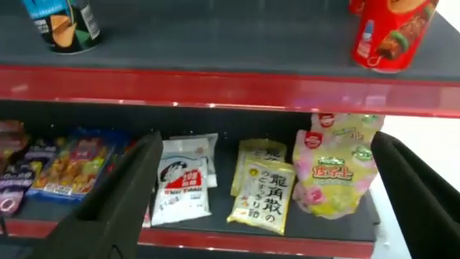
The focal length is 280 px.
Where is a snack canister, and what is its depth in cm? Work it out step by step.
Position in the image: (394, 19)
Edge pixels: (361, 20), (420, 40)
Apparent size = √((420 − 361)² + (40 − 20)²) = 62 px
Real size ≈ 6.1 cm
Depth = focal length × real size ÷ apparent size = 280 × 6.1 ÷ 62 = 27.5 cm
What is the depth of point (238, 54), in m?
0.329
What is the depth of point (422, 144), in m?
1.520
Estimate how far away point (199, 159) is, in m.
0.701
